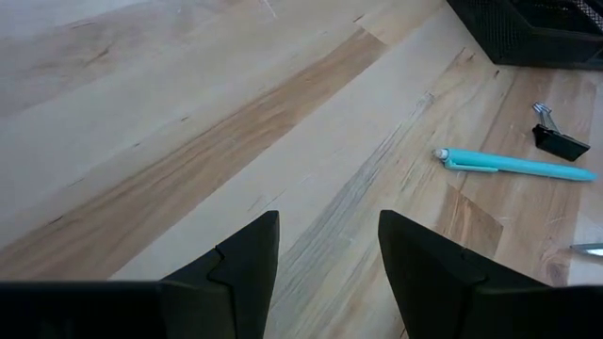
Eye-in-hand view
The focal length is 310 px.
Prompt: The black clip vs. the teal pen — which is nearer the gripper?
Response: teal pen

